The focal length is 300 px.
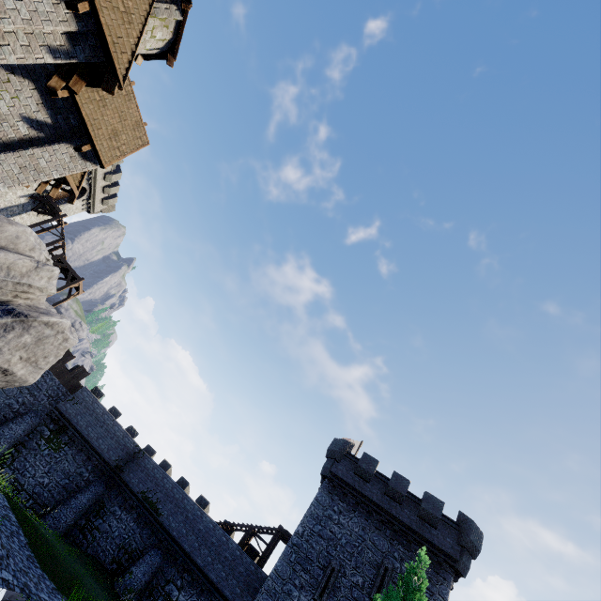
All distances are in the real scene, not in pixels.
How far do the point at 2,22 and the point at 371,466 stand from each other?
2836cm

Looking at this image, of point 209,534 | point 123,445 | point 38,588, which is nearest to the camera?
point 38,588

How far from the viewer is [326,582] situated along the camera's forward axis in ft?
63.3

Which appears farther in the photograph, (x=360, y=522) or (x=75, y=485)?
(x=75, y=485)

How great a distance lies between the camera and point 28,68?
29.3 feet

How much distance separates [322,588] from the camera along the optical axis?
19047mm

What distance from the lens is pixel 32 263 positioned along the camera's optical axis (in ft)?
20.9

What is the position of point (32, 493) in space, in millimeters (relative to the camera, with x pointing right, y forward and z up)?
(-22054, 24719, -15874)

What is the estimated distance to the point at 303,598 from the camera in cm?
1878

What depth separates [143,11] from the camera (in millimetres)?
9062

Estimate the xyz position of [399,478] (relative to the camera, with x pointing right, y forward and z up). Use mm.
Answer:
(7603, 23062, -13657)

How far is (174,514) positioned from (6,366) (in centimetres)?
2510

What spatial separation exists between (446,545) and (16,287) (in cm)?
2698

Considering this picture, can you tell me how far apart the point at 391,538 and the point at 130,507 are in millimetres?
21469

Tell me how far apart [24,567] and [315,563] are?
15998mm

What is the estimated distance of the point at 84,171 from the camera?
1144 cm

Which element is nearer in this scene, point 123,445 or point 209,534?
point 209,534

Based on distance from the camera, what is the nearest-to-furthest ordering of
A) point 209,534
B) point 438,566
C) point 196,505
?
point 438,566 < point 209,534 < point 196,505

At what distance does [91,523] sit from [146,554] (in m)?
6.24

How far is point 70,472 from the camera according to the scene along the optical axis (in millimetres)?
26391

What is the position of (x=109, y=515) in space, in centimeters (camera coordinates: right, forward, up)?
(-1624, 2553, -1823)

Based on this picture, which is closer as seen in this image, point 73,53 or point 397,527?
point 73,53

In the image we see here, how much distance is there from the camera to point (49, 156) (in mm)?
9852
